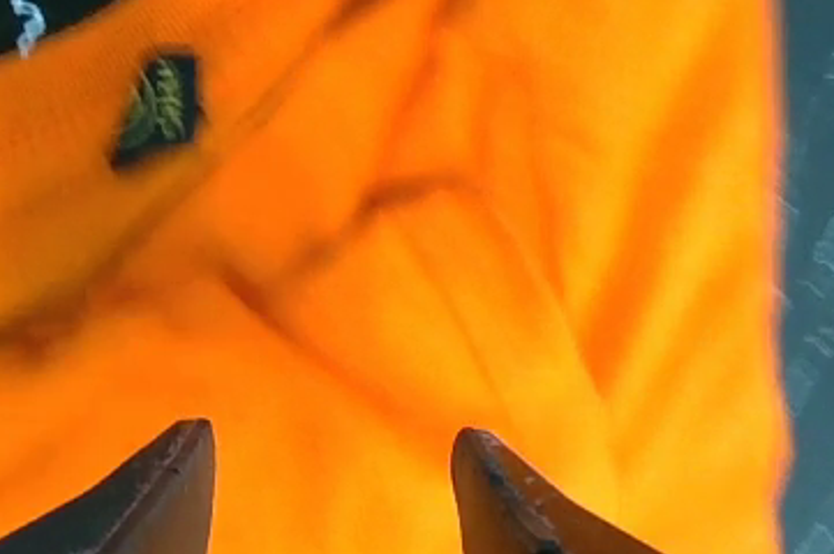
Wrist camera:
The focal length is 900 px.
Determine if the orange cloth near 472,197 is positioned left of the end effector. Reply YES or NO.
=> NO
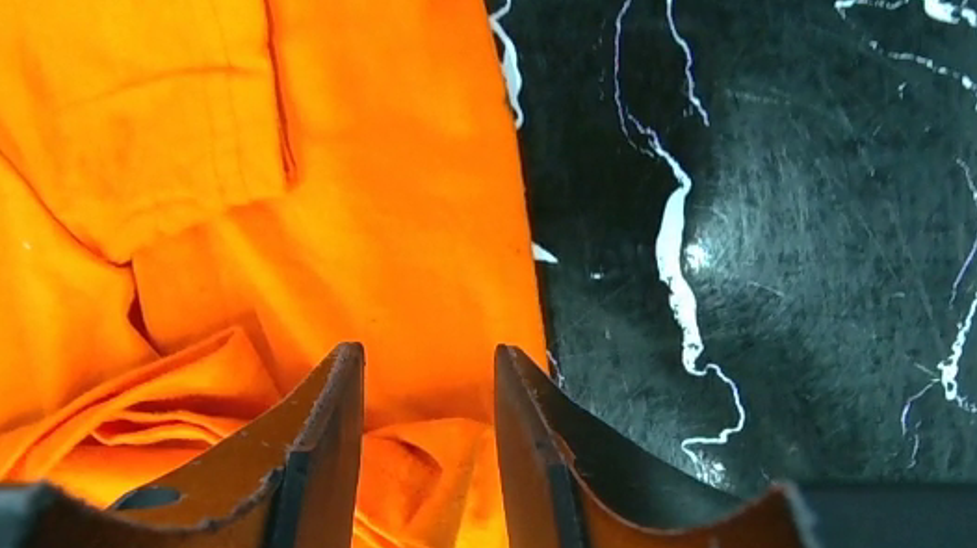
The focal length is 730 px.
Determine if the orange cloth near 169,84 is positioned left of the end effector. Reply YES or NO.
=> YES
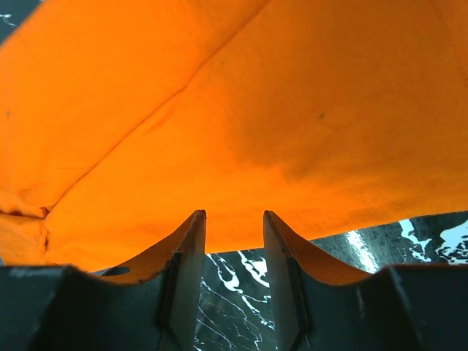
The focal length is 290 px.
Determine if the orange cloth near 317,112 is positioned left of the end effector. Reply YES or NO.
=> NO
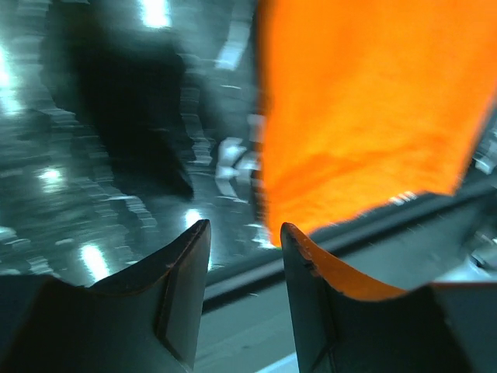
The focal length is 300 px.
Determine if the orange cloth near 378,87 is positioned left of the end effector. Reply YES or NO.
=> NO
